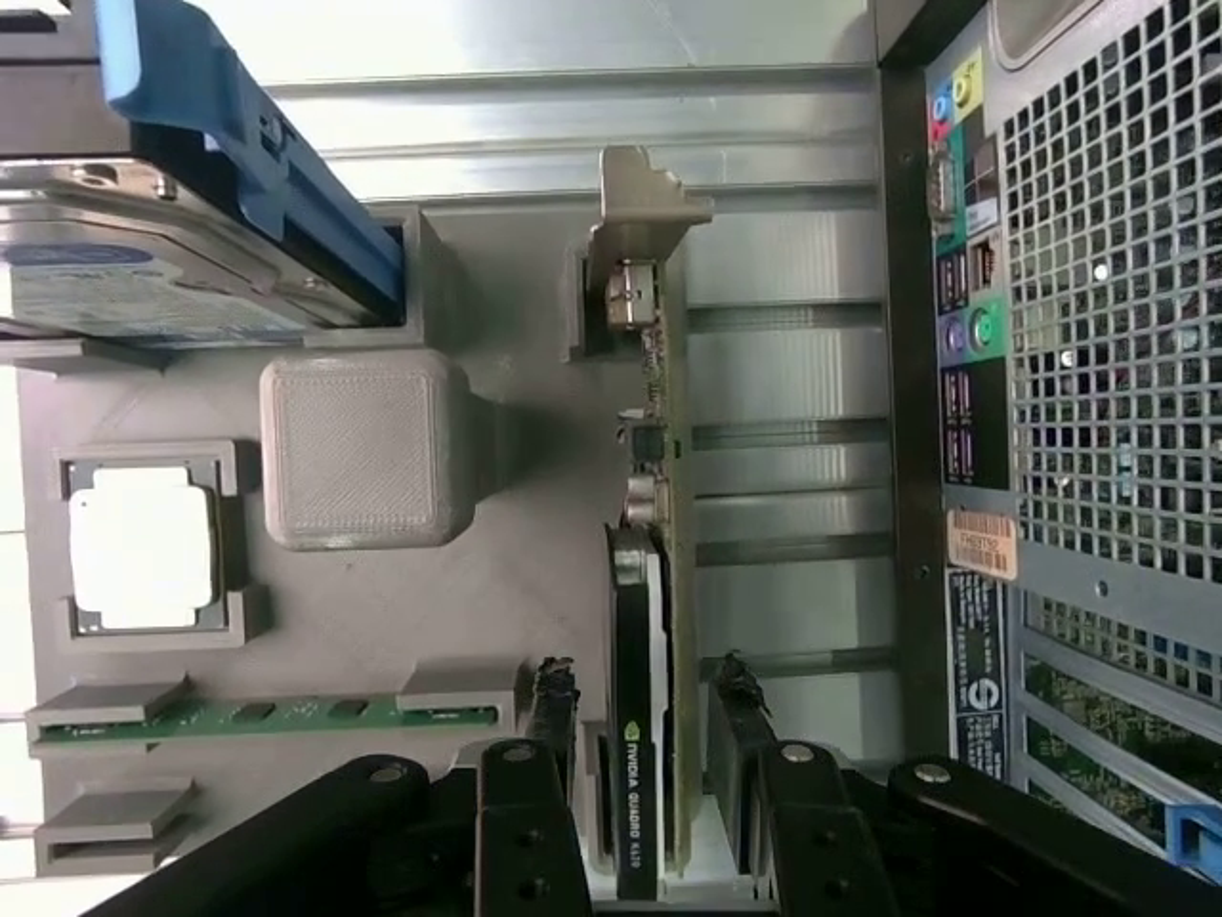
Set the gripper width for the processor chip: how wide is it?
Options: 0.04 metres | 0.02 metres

0.04 metres

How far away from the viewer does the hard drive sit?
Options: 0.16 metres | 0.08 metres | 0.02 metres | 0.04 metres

0.16 metres

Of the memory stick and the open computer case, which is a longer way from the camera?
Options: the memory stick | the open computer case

the memory stick

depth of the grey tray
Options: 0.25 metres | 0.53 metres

0.25 metres

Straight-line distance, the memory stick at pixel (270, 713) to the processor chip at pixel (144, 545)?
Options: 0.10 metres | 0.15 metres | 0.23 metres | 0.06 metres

0.06 metres

